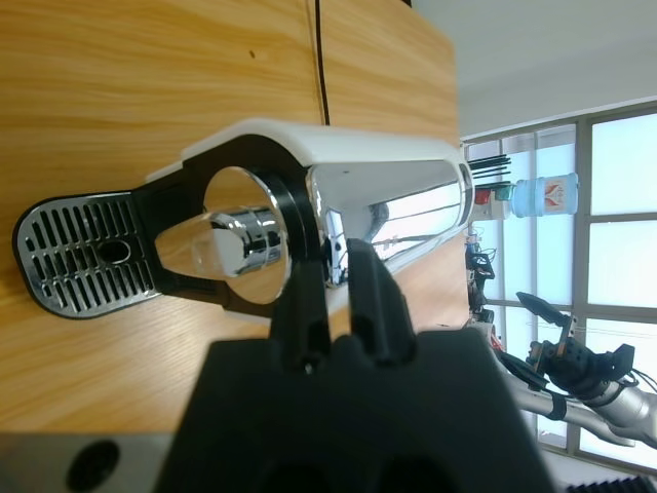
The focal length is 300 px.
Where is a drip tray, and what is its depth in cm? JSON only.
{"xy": [78, 247], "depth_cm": 20.9}
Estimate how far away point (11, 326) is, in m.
0.200
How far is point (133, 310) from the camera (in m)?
0.260
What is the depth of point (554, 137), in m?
2.129
